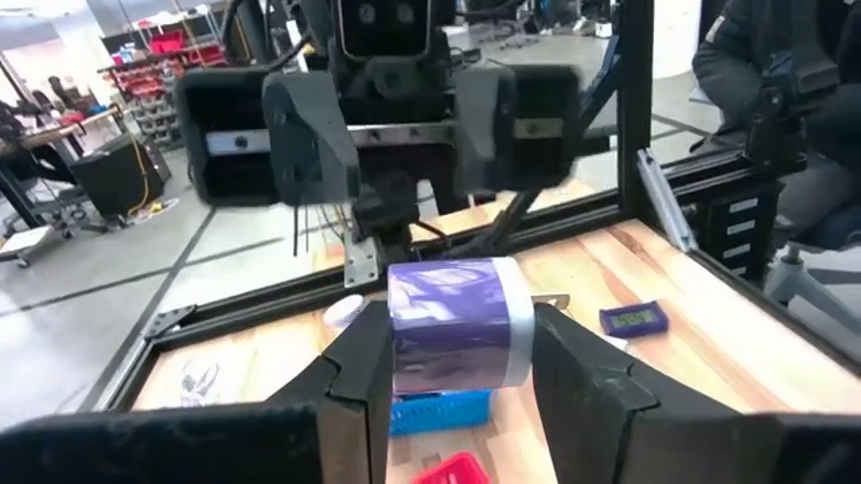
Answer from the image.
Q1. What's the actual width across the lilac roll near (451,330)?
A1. It's about 3.0 cm across.

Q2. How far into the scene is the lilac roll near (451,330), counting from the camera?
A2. 9.0 cm from the camera.

